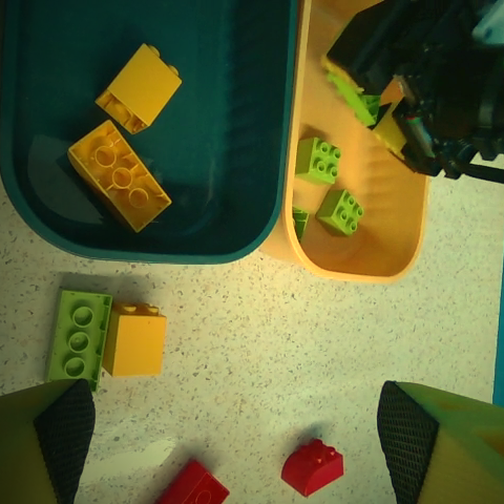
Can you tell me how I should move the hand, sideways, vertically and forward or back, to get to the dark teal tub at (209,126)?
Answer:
0.8 inches left; 0.7 inches up; 9.7 inches forward
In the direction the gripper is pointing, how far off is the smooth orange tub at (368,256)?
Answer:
10.2 inches
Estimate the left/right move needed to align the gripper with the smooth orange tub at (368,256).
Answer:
4.7 inches right
